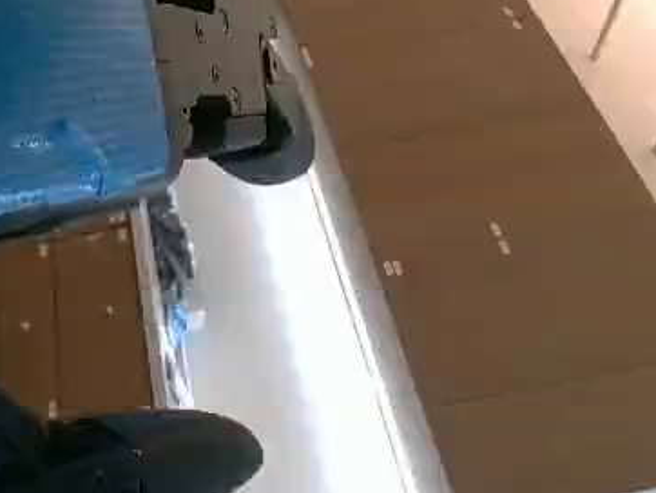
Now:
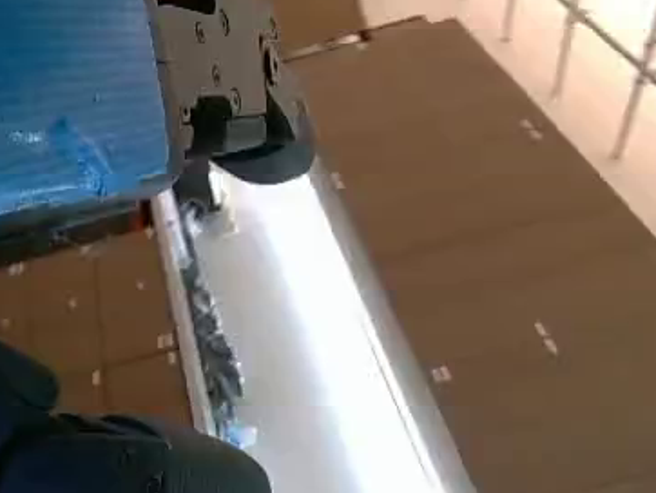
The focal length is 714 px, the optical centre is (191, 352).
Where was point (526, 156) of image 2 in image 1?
[505, 47]
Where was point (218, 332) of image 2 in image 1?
[172, 211]
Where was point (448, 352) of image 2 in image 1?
[403, 248]
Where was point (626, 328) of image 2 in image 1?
[579, 235]
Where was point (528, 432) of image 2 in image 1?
[471, 331]
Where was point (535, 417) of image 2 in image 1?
[480, 317]
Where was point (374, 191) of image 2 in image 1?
[345, 71]
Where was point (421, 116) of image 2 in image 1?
out of view
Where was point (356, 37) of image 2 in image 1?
out of view
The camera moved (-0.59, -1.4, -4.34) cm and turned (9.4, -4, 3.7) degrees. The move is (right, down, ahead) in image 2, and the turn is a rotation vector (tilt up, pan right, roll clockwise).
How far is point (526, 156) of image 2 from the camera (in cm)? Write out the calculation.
In image 1: (505, 47)
Lens distortion: small
With the camera's turn undone = (505, 47) rotated by (-9.4, 4, -3.7) degrees = (530, 150)
Parallax in y = 150 - 156 = -6 px, too small to triangulate
Depth by eye ≈ 250.6 cm
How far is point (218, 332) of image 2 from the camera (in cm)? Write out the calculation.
In image 1: (172, 211)
Lens distortion: small
With the camera's turn undone = (172, 211) rotated by (-9.4, 4, -3.7) degrees = (217, 330)
Parallax in y = 330 - 332 = -2 px, too small to triangulate
Depth by eye ≈ 273.1 cm
